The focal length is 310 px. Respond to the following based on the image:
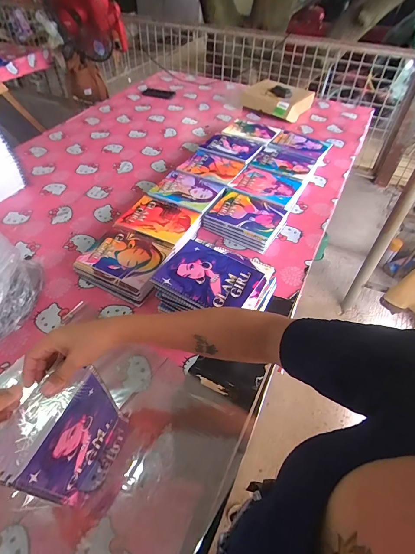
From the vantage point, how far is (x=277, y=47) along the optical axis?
176.4cm

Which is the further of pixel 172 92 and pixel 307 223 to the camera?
pixel 172 92

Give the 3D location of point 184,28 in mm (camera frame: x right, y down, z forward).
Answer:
(-132, -1438, 1823)

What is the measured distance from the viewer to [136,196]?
107.0 centimetres

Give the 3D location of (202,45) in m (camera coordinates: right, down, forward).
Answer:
(-0.032, -1.359, 1.848)

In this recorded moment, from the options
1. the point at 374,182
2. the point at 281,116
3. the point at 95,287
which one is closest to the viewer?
the point at 95,287

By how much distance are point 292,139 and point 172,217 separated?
0.697 metres

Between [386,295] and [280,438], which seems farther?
[386,295]

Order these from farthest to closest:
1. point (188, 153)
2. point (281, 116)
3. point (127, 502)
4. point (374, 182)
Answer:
point (374, 182) → point (281, 116) → point (188, 153) → point (127, 502)

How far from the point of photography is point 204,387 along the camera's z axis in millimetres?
635

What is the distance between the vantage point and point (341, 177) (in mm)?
1214

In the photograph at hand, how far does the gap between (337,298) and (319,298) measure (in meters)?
0.122

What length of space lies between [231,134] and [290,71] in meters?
0.967

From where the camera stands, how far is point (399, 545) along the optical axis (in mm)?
190

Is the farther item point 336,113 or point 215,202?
point 336,113

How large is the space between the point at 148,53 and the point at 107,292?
77.73 inches

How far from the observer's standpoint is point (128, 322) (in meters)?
0.443

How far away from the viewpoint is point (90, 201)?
1.056m

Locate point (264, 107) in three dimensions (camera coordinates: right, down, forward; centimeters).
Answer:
(29.2, -86.2, 159.8)

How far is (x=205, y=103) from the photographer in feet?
5.510

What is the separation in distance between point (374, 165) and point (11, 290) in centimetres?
222.9

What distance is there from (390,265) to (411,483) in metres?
2.359

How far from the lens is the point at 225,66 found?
1.860m
